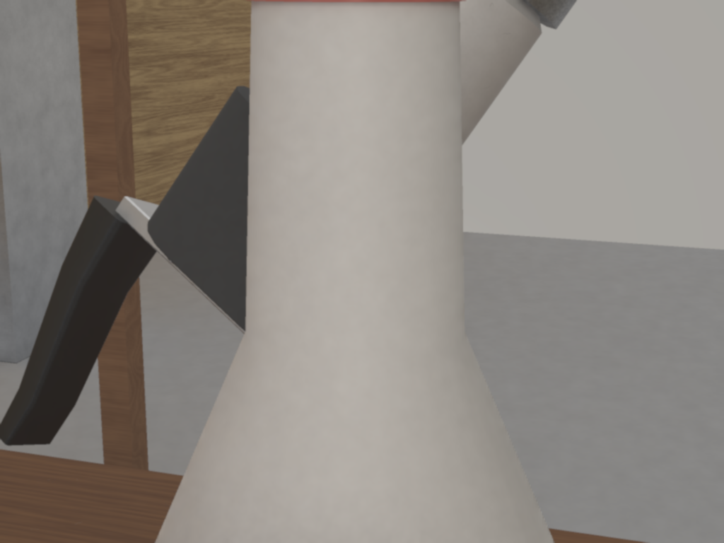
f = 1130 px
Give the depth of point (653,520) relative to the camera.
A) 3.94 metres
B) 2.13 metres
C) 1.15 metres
B
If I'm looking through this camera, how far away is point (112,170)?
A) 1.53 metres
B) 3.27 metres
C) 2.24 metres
A
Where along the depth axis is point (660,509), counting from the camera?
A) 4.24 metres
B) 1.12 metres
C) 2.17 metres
C
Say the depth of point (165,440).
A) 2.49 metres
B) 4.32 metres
A
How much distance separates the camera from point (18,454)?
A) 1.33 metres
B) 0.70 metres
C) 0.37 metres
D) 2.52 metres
B
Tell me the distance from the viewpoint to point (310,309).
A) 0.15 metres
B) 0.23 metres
A
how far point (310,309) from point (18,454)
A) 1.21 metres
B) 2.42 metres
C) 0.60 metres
C
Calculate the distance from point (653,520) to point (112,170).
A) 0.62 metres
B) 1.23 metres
B
